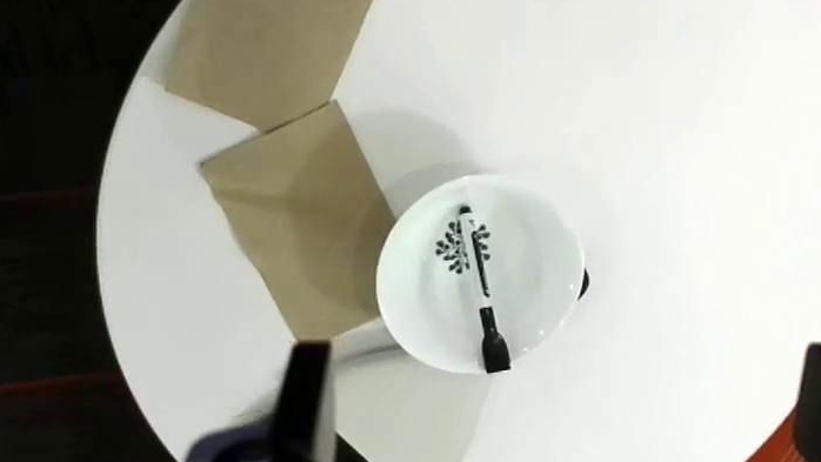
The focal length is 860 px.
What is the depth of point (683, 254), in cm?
69.1
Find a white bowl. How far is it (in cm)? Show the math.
Pixel: (427, 294)
Edge pixels: (400, 345), (551, 205)
Span in pixels = sqrt((551 - 400)**2 + (345 - 205)**2) = 206 px
Physical span ~ 14.2 cm
Distance = focal length * physical span / span in pixels = 860 * 14.2 / 206 = 59.3 cm
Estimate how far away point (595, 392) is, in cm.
72.9
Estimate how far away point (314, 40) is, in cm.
55.7
